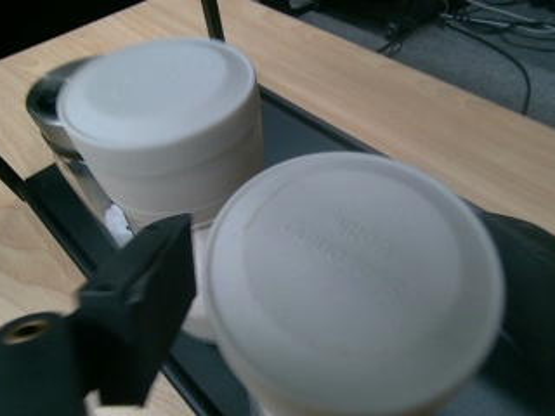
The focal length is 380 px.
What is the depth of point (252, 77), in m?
0.113
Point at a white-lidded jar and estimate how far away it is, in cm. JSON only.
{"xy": [158, 103], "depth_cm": 10.3}
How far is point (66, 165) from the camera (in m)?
0.173
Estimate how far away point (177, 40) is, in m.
0.124
